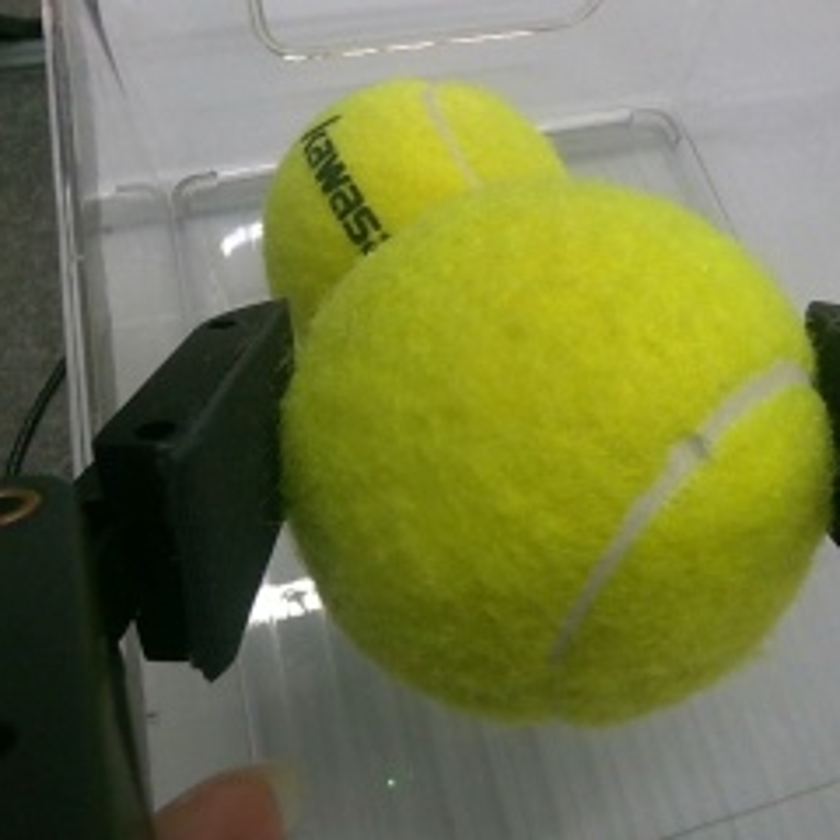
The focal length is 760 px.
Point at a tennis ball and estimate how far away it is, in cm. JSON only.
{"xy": [554, 442], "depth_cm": 7.9}
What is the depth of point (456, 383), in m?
0.08
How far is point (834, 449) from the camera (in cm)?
10.0
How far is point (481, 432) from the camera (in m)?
0.08
